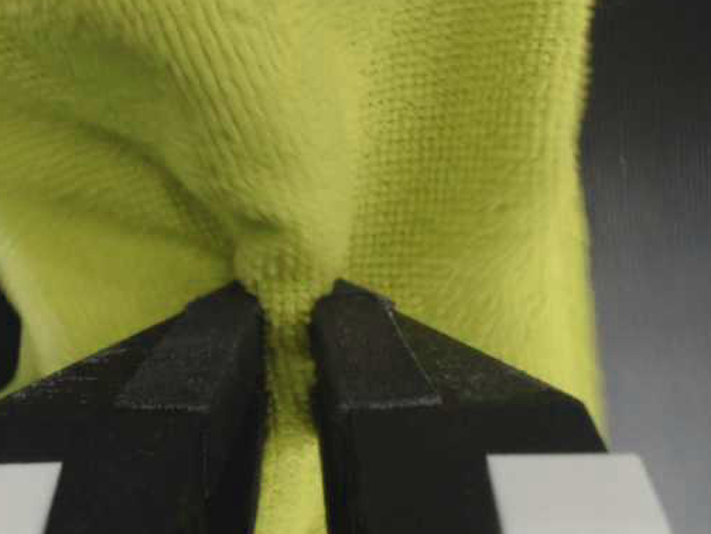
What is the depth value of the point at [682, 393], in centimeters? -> Close to 16.5 centimeters.
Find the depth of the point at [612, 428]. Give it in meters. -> Maybe 0.167 meters.
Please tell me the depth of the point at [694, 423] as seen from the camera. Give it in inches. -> Looks like 6.6 inches.
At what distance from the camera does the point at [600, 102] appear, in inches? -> It's roughly 5.8 inches from the lens.
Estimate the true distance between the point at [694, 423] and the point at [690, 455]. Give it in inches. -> Somewhere around 0.3 inches.
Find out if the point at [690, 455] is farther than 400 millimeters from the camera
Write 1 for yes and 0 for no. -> 0
